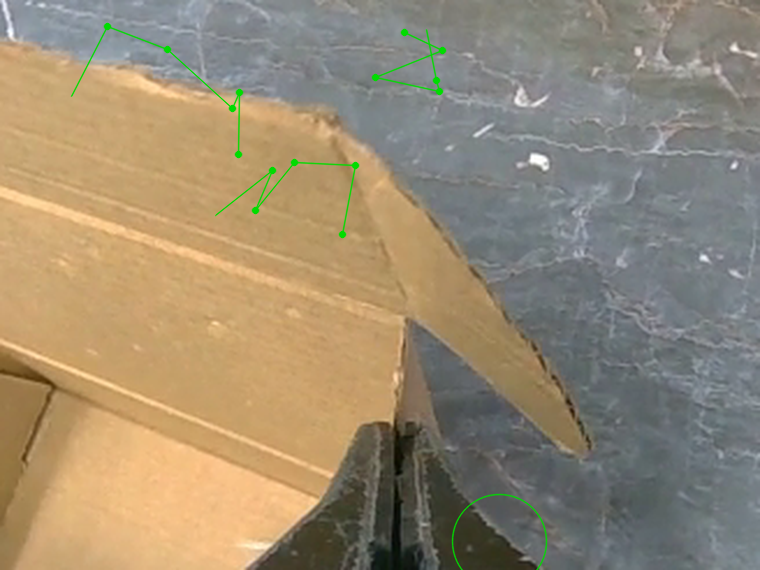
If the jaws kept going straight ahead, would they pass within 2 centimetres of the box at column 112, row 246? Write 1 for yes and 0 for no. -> 0
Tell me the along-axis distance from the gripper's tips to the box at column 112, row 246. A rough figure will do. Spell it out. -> five centimetres
